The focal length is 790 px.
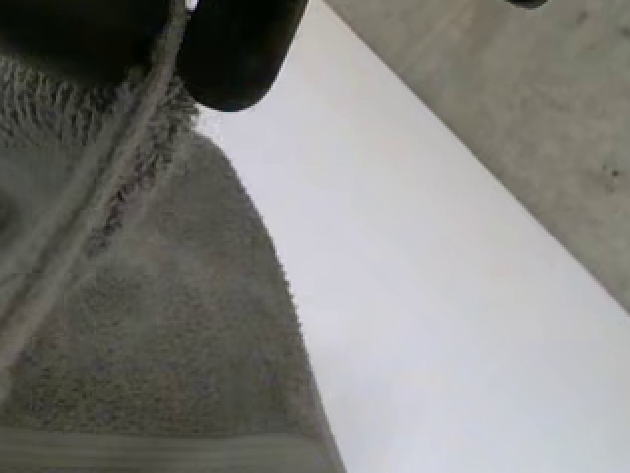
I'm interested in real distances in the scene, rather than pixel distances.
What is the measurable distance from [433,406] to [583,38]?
0.392 metres

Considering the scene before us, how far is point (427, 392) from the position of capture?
46.0cm

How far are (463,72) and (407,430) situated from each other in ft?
1.404

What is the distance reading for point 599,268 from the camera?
0.723 meters

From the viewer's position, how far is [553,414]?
524 mm

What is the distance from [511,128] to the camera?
742 millimetres

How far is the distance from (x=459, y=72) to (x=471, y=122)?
49mm

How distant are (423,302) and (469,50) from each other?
323 mm

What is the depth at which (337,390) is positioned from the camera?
0.415 m

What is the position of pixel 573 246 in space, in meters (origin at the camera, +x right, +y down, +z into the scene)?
(0.226, 0.007, 0.731)

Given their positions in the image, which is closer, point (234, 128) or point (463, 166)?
point (234, 128)

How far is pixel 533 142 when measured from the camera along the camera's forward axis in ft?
2.409

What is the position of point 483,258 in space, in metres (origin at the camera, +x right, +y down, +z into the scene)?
(0.126, 0.015, 0.621)

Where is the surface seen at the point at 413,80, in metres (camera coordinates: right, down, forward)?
(0.097, -0.155, 0.788)

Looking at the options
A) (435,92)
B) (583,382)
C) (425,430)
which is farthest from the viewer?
(435,92)

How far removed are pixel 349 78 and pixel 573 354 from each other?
29.5cm

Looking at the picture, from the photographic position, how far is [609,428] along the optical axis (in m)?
0.557

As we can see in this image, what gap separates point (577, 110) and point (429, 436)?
1.264 feet

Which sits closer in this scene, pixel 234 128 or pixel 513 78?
pixel 234 128

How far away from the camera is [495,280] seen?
23.84 inches

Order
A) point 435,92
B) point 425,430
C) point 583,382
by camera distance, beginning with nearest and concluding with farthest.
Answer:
point 425,430, point 583,382, point 435,92

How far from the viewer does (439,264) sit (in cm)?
57.0

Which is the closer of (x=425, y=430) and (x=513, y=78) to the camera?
(x=425, y=430)
